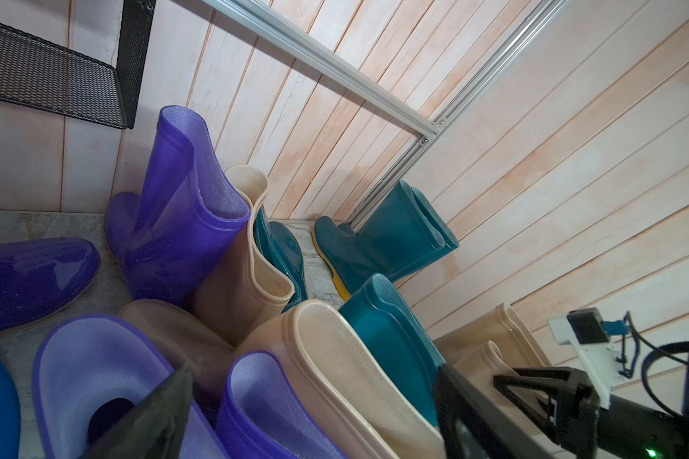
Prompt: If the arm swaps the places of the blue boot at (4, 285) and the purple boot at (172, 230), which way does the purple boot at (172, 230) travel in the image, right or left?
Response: Left

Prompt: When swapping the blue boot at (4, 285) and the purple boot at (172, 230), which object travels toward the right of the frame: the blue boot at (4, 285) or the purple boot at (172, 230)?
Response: The blue boot

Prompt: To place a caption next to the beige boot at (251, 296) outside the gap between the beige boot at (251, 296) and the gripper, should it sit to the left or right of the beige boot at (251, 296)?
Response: Left

